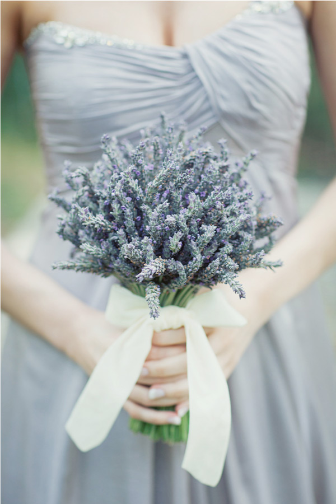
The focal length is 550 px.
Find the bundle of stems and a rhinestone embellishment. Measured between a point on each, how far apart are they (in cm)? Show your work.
Bundle of stems: at (166, 429), depth ≈ 53.3 cm
Rhinestone embellishment: at (78, 36), depth ≈ 64.3 cm
Gap across the image ≈ 43.5 cm
Depth gap = 64.3 - 53.3 = 11.0 cm
Total distance = √(gap across the image² + depth gap²) = √(43.5² + 11.0²) = 44.9 cm
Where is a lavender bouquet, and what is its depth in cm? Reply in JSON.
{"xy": [165, 224], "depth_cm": 42.7}
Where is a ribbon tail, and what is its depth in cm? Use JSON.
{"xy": [205, 409], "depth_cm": 48.3}
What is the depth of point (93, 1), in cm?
64.3
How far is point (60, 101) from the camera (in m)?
0.645
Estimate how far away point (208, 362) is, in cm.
49.8
